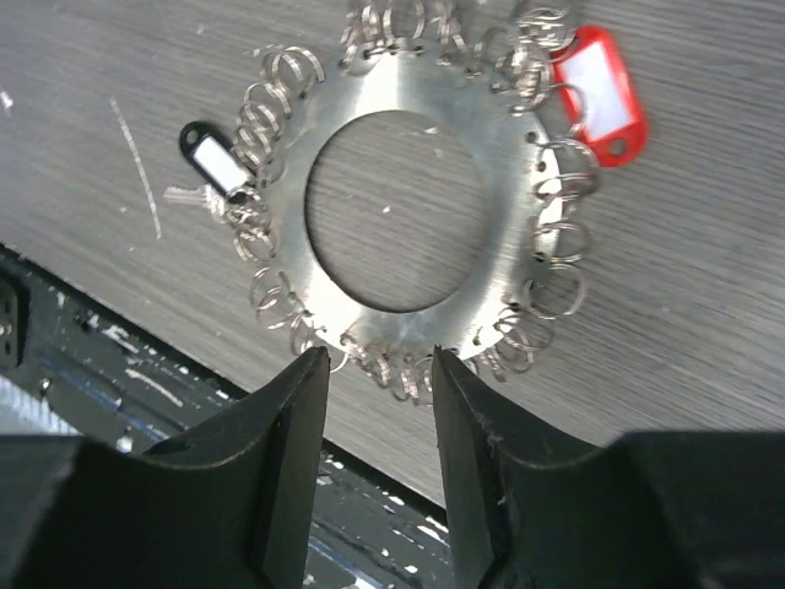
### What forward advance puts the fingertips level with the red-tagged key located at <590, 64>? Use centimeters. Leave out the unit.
8.5

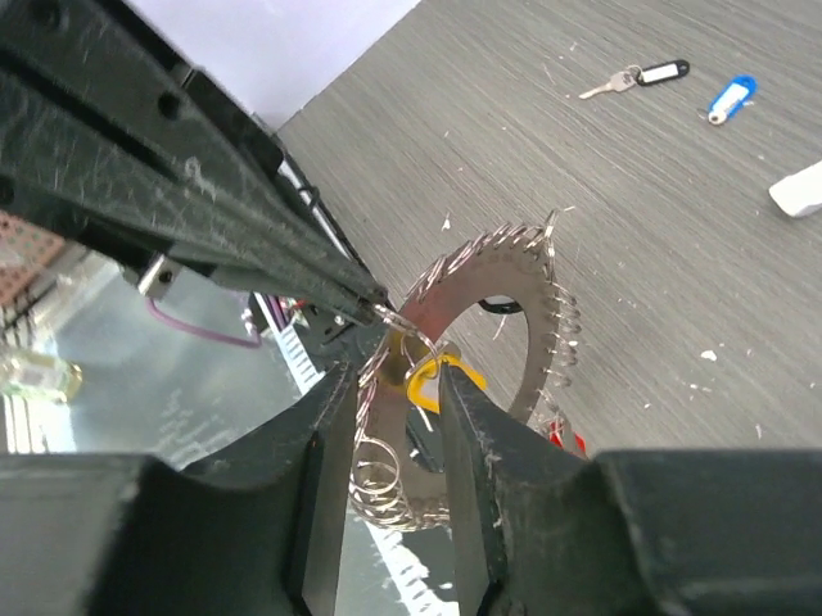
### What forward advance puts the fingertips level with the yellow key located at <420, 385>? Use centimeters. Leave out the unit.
1.7

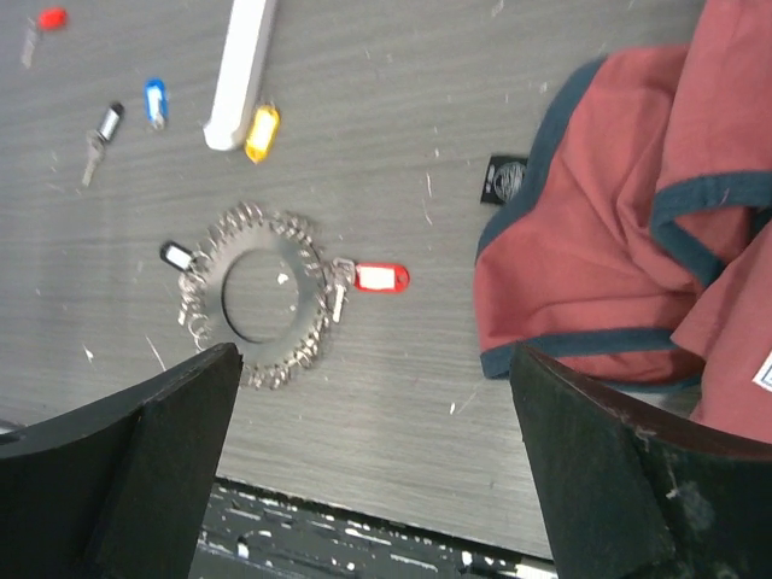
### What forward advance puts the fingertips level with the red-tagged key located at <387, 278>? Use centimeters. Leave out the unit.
17.0

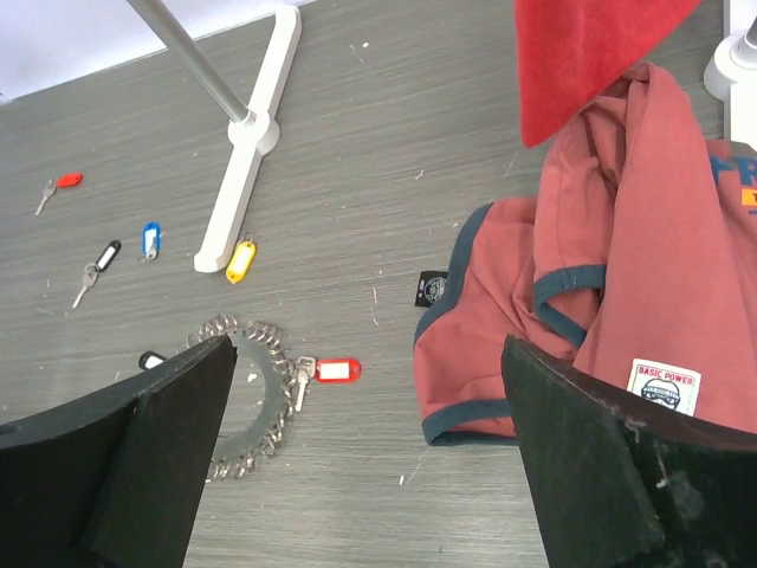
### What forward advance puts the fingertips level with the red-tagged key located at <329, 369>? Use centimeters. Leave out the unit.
14.7

